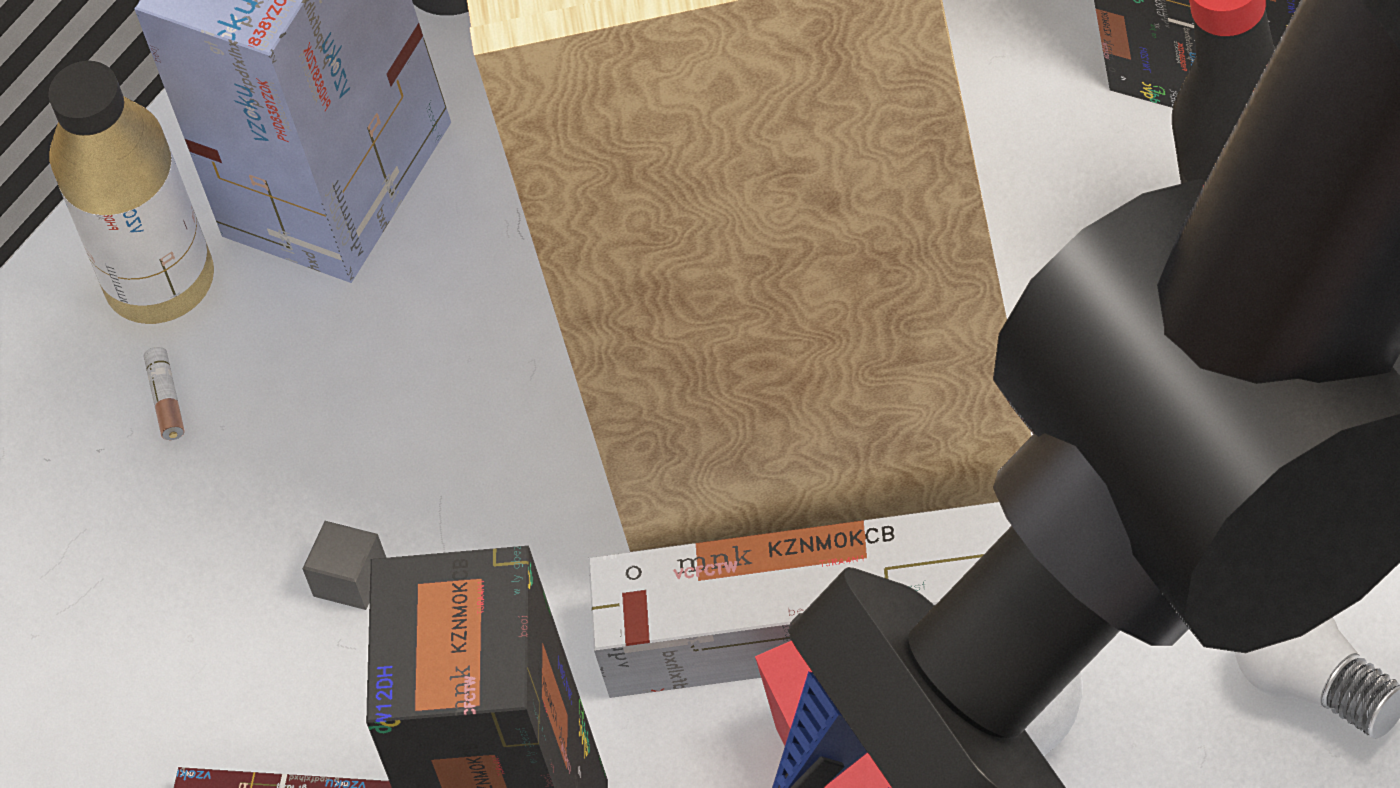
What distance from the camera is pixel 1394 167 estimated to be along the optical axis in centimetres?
207.9

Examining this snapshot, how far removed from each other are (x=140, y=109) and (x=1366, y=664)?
581 millimetres

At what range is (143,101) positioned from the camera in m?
3.871

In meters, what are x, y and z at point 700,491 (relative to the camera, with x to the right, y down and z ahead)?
(0.000, 0.040, 2.669)

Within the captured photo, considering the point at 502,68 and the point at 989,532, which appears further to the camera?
the point at 989,532

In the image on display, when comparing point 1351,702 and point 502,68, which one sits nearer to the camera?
point 502,68

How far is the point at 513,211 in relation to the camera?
112.10 inches

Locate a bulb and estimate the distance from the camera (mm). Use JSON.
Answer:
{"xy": [1326, 678], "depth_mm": 2617}

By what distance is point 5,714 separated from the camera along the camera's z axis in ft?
9.007

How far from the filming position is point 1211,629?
216.2cm

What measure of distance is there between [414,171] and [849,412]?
311mm

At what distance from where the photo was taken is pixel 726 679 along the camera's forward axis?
269.6cm

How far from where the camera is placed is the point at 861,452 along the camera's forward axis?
266.2 centimetres

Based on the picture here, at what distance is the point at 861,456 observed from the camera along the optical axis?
8.742 ft

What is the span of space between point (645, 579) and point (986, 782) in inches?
20.41

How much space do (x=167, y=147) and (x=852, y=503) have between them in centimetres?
34.2

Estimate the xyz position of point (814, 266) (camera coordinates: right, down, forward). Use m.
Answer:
(0.045, -0.050, 2.548)

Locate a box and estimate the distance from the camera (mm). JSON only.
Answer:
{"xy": [300, 117], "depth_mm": 2741}
